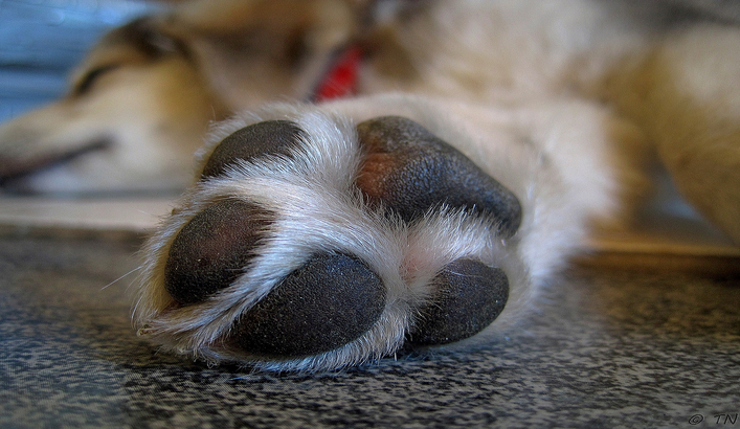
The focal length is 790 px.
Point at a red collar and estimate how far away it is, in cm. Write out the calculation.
Location: (339, 75)
Endpoints: (319, 102), (359, 47)
Size in the image = sqrt((359 - 319)^2 + (102 - 47)^2) = 68 px
Actual size ≈ 3.5 cm
Depth = focal length * actual size / size in the image = 790 * 3.5 / 68 = 40.7 cm
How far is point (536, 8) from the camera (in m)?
0.388
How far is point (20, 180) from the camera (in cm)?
55.1
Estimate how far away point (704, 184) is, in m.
0.289
